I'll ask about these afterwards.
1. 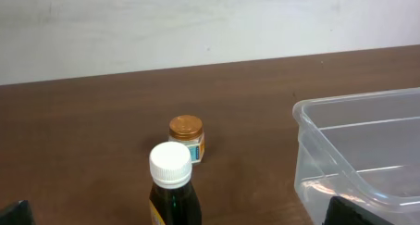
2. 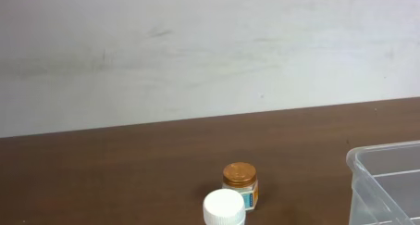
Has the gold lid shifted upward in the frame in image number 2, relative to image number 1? no
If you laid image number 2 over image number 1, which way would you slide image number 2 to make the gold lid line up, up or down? up
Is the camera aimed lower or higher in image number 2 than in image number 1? higher
